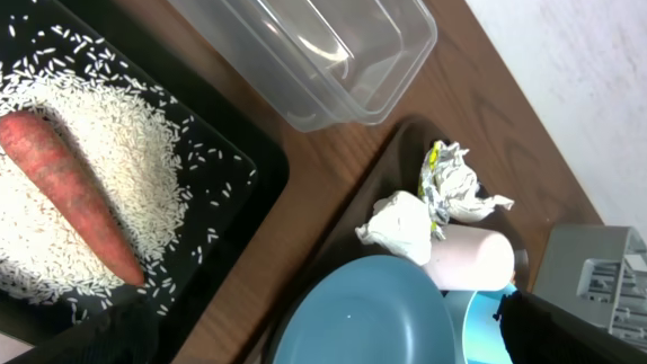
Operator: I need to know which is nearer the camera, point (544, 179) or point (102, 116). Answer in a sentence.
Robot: Point (102, 116) is nearer.
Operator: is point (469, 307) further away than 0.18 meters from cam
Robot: Yes
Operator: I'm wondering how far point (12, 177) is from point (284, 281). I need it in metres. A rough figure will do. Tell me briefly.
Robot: roughly 0.21 meters
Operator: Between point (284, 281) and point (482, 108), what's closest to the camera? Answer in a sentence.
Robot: Point (284, 281) sits closer.
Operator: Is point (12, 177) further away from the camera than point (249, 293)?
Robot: No
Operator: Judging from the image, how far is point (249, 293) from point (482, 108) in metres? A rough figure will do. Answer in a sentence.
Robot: It's about 0.40 meters.
